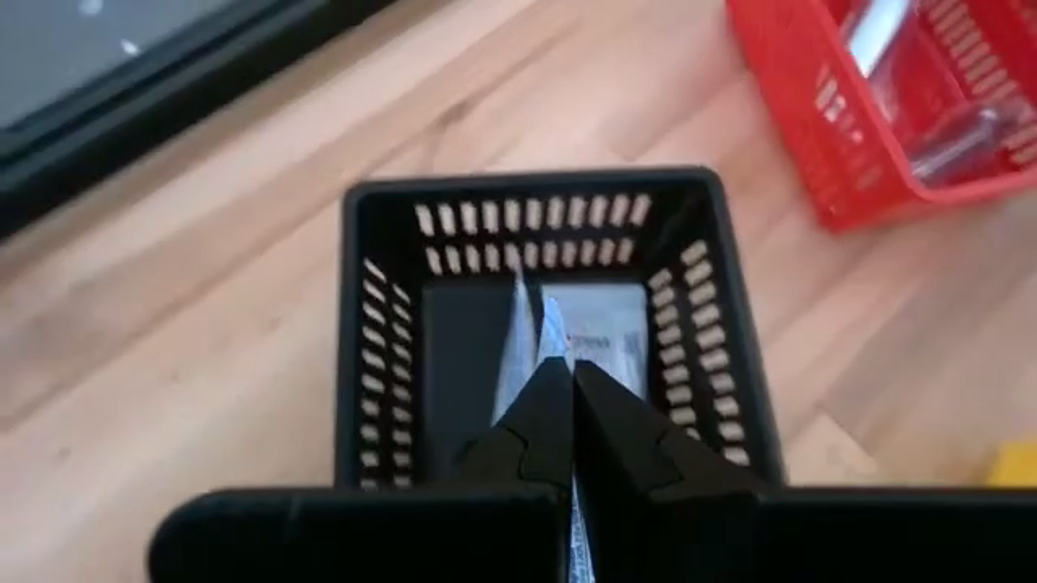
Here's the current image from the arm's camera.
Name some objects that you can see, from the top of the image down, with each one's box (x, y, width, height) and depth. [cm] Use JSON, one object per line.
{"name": "red plastic basket", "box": [728, 0, 309, 230], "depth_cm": 18.2}
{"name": "black tray", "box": [0, 0, 394, 241], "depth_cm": 19.4}
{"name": "black plastic basket", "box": [335, 168, 449, 321], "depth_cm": 19.0}

